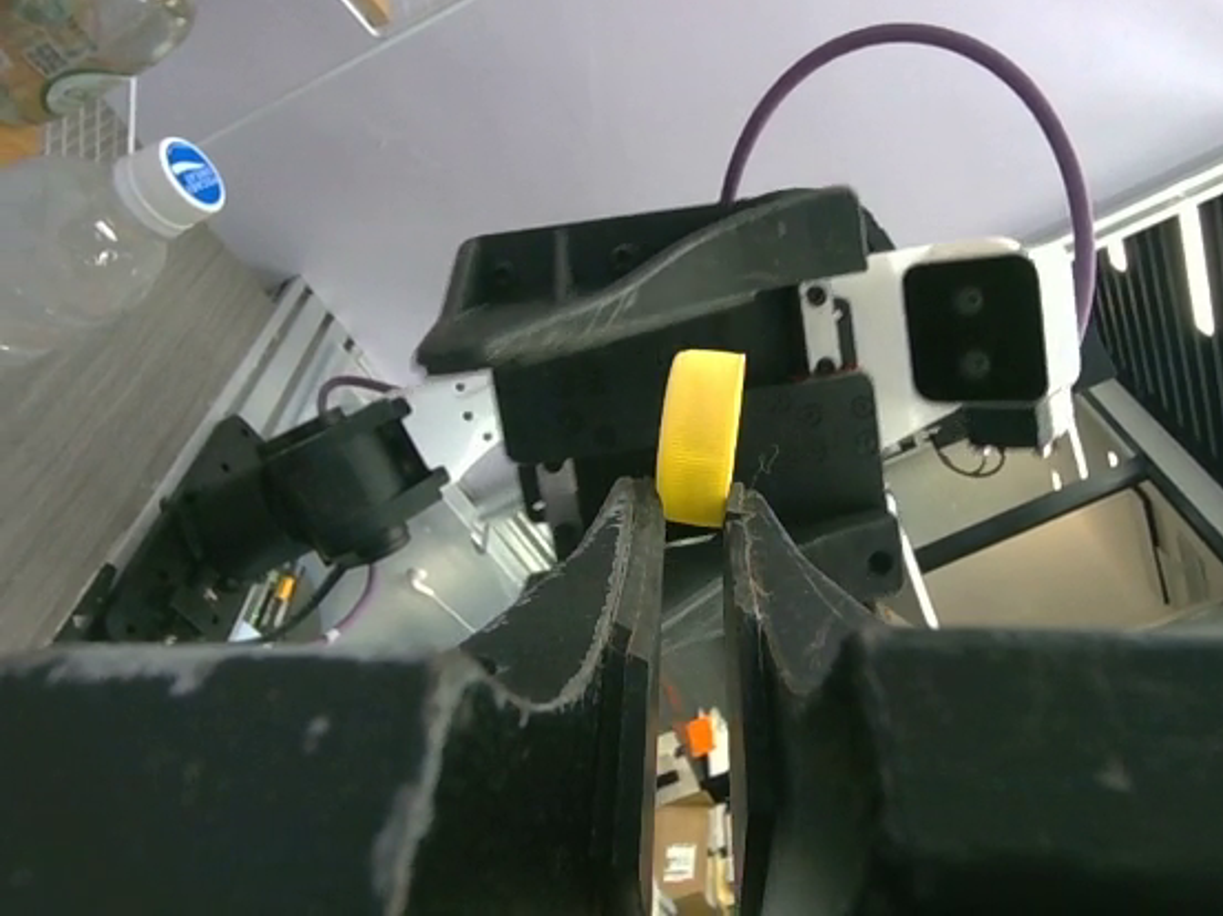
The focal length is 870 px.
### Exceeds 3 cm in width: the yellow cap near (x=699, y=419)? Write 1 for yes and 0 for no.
0

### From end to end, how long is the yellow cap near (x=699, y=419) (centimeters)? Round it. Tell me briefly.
It comes to about 3 cm.

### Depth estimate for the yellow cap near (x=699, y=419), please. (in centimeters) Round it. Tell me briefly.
Looks like 14 cm.

